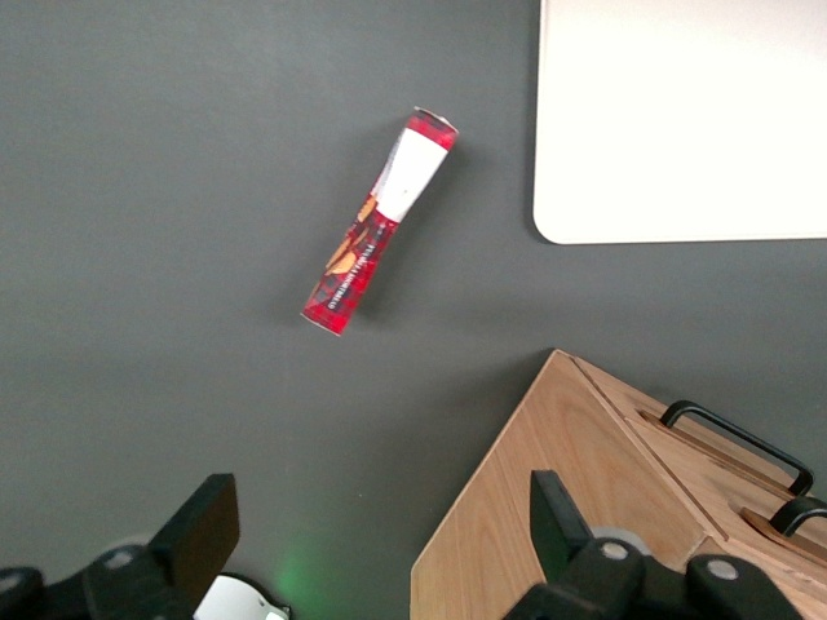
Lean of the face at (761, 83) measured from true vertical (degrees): 89
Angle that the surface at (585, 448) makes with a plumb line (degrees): 0
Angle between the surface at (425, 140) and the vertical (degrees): 82
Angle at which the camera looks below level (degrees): 74
